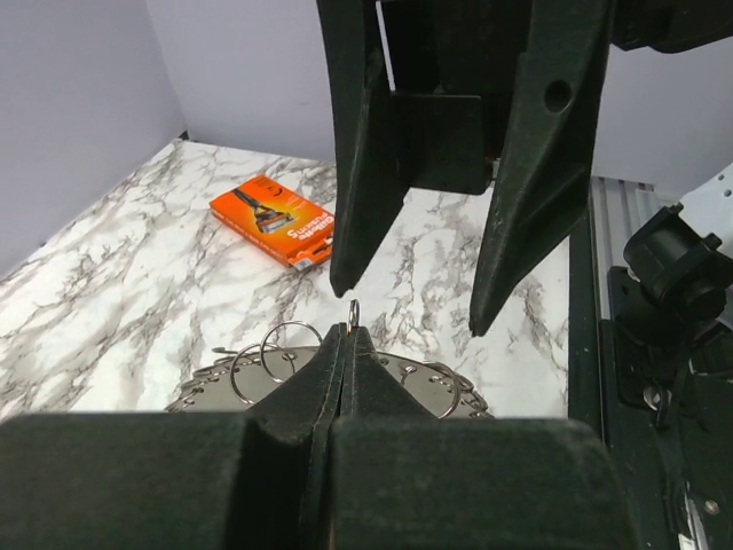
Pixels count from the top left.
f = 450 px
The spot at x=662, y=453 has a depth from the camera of 40.6 cm.
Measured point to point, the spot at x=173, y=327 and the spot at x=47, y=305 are 17.4 cm apart.
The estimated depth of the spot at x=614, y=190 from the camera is 69.3 cm.
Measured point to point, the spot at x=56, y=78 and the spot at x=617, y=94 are 77.7 cm apart.
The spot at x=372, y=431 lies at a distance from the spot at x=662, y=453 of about 48.2 cm.
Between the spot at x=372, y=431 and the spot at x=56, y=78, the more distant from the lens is the spot at x=56, y=78.
